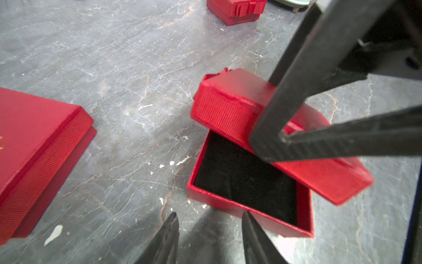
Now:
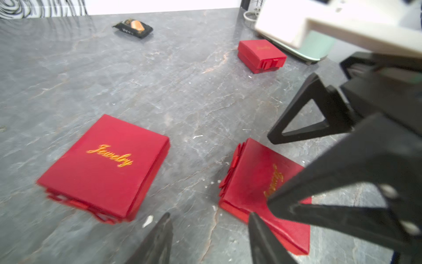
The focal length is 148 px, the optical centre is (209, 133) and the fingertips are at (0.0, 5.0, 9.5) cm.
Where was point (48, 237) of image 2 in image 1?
out of view
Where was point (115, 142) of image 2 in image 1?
out of view
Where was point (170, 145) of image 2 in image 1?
[101, 121]
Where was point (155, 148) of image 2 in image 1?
[52, 123]
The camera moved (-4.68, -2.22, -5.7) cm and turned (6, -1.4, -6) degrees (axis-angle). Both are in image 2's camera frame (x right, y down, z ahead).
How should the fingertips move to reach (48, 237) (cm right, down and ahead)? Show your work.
In image 1: out of view, so can't triangulate
Depth by eye ≈ 13.5 cm
Right of the camera ≈ -14.8 cm
Down from the camera ≈ 8.9 cm
From the fingertips = (right, down, depth) - fingertips = (-14.8, 8.9, 13.5) - (0.0, 5.0, 9.5) = (-14.8, 3.9, 4.0) cm
Would the fingertips close on that exact spot? no
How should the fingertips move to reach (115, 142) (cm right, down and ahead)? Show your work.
In image 1: out of view, so can't triangulate
Depth by eye ≈ 15.9 cm
Right of the camera = (x - centre x) × depth / focal length = (115 - 209) × 15.9 / 148 = -10.1 cm
Down from the camera = (y - centre y) × depth / focal length = (142 - 133) × 15.9 / 148 = 1.0 cm
From the fingertips = (right, down, depth) - fingertips = (-10.1, 1.0, 15.9) - (0.0, 5.0, 9.5) = (-10.1, -4.0, 6.4) cm
Would the fingertips close on that exact spot? no
